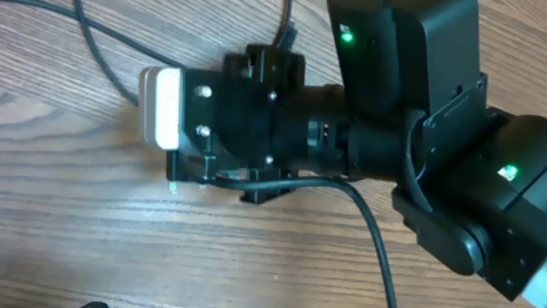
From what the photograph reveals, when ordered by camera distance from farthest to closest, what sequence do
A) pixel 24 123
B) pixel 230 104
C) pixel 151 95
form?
pixel 24 123 → pixel 230 104 → pixel 151 95

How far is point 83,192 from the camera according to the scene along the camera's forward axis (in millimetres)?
337

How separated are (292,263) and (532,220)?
0.25 meters

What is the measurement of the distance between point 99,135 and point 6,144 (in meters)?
0.06

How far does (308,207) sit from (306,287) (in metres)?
0.07

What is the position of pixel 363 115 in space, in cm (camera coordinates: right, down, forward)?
(4.9, -2.1, 23.4)

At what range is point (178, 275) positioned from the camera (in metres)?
0.36

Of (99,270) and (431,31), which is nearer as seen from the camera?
(431,31)

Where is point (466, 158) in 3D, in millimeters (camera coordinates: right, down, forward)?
(98, 2, 209)

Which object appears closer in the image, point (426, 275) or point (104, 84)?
point (104, 84)

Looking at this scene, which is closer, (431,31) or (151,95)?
(431,31)

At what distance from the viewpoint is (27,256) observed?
324 mm

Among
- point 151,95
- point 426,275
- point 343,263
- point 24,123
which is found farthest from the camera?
point 426,275

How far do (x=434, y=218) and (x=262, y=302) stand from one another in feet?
0.74

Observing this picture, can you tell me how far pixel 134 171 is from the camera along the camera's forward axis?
34.8 cm

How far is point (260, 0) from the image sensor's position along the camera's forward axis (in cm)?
38.5

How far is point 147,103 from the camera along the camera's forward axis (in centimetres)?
23.0

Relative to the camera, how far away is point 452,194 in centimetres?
19.4

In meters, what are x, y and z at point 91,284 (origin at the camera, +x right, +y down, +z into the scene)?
(-0.133, 0.097, 0.337)

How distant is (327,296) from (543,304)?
0.24m

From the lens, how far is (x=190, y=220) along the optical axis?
1.185ft

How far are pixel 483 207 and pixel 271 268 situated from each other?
23.5 cm

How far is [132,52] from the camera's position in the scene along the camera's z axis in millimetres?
351
